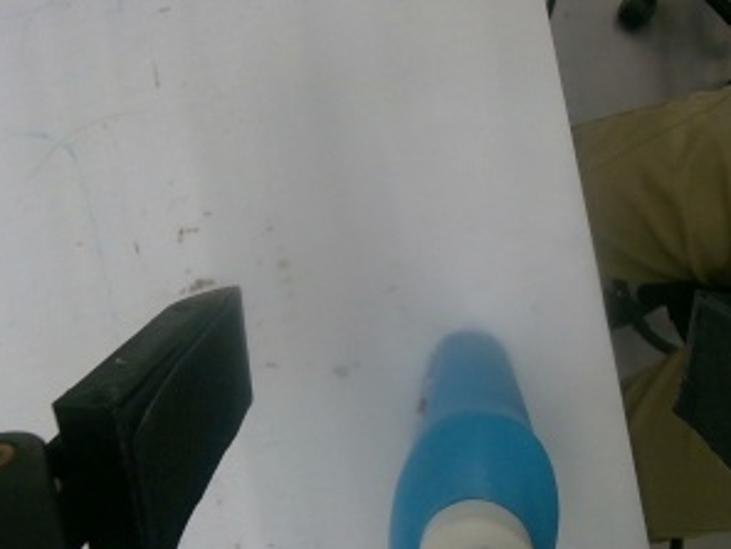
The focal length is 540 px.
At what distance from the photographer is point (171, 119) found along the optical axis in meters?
0.344

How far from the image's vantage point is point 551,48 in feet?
0.999

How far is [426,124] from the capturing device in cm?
31.8

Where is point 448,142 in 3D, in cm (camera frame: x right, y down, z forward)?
(5.0, -7.9, 31.7)

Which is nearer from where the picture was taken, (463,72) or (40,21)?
(463,72)

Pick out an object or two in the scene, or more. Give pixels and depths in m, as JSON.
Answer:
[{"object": "blue bottle", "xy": [477, 463], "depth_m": 0.159}]

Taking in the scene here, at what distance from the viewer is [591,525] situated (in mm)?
315

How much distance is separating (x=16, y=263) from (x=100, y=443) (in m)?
0.362

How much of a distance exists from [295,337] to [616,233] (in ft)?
0.957

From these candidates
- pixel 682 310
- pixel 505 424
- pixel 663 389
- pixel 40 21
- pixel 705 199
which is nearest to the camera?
pixel 505 424

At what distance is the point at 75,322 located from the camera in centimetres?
36.4

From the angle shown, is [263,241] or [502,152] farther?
[263,241]

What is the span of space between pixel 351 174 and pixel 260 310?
102 millimetres

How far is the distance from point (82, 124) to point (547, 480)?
342 mm

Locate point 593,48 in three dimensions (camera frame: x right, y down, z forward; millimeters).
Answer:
(388, -384, 878)

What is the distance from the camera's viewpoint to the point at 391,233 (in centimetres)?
32.6

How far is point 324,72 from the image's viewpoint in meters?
0.327

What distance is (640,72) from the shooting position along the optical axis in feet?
2.846
